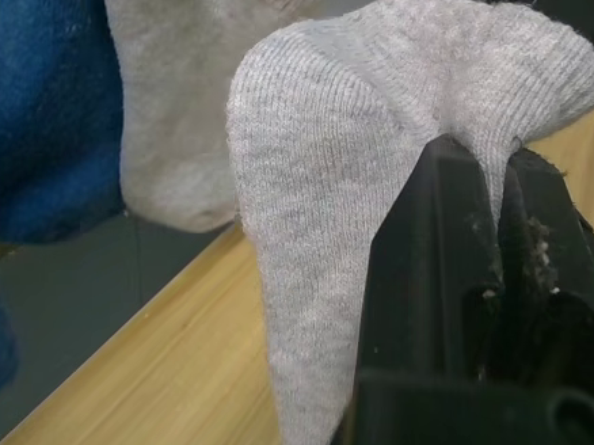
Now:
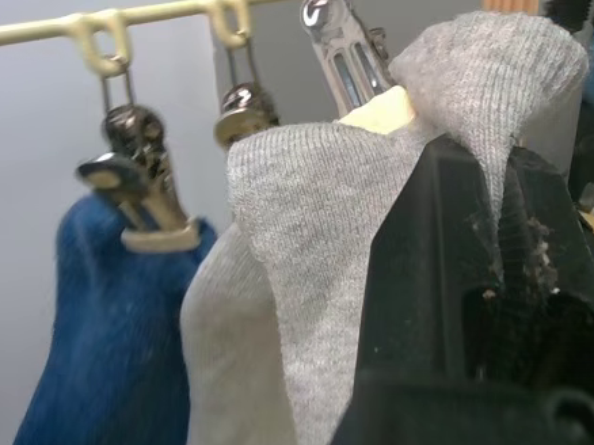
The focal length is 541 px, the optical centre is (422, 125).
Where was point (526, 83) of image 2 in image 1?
moved
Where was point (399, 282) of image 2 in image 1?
on the gripper
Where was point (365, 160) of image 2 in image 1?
moved
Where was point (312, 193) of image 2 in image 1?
moved
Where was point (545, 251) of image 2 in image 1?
on the gripper
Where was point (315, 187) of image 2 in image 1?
moved
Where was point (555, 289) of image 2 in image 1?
on the gripper
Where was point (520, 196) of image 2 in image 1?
on the gripper
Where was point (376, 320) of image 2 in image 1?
on the gripper
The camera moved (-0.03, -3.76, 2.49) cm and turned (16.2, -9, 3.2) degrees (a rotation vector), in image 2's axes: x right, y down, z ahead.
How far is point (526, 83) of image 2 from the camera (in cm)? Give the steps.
Match in image 1: it moved, so can't triangulate
Depth: about 9.3 cm
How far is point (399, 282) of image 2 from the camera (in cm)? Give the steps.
Match in image 1: it moves with the camera, so can't triangulate
Depth: about 6.3 cm
